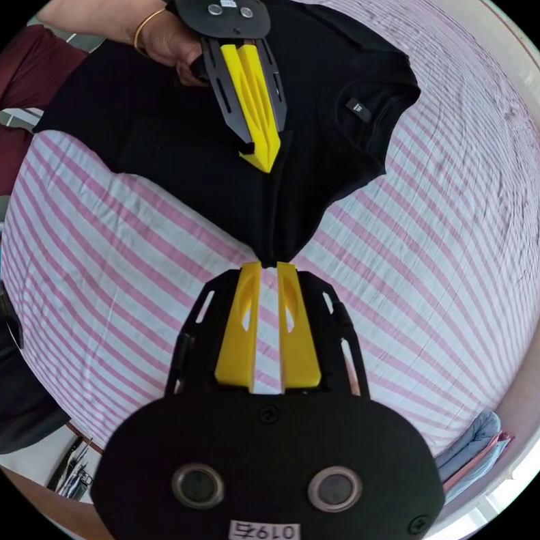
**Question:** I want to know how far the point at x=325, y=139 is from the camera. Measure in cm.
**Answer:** ~23.8 cm

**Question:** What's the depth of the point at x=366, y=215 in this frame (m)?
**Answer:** ~0.266 m

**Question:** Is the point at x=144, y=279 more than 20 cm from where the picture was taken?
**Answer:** Yes

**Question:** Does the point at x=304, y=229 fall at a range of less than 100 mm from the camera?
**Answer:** No

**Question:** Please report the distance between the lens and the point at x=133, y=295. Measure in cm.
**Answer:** ~25.5 cm

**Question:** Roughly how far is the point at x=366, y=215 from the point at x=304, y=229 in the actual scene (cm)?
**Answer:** ~11.1 cm

